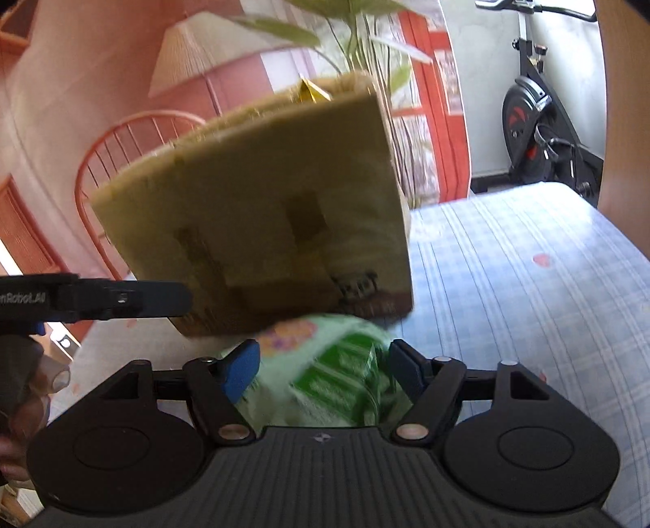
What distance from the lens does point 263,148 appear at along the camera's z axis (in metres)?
0.197

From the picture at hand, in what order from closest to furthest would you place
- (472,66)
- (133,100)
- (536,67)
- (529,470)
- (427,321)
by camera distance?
(529,470) → (427,321) → (133,100) → (536,67) → (472,66)

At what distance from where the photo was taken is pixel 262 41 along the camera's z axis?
1.381 ft

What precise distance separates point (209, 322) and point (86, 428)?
0.301 m

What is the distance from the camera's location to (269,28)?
408mm

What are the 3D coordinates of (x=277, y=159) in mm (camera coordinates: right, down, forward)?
(-31, -77, 202)

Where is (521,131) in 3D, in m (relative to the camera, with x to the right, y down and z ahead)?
(0.867, -0.599, 1.010)

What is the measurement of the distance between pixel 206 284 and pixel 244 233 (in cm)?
8.1

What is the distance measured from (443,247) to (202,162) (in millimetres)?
291

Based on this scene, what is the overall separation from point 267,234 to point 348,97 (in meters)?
0.125

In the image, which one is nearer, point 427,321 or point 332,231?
point 332,231

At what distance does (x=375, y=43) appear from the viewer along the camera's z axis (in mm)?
443

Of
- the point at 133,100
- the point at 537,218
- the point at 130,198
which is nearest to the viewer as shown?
the point at 130,198

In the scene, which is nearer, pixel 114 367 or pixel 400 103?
pixel 114 367

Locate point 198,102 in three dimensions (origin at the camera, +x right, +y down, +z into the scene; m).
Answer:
(-0.227, -0.307, 0.464)

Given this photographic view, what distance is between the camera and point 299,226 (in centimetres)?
23.8

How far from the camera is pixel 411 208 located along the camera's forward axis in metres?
0.638

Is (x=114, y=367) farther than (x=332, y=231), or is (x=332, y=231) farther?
(x=114, y=367)

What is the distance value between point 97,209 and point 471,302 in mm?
394

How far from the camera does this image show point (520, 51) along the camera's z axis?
2.495ft

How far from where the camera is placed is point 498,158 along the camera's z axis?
1.360 meters

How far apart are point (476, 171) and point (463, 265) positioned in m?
1.414

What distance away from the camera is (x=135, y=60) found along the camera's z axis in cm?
37.9
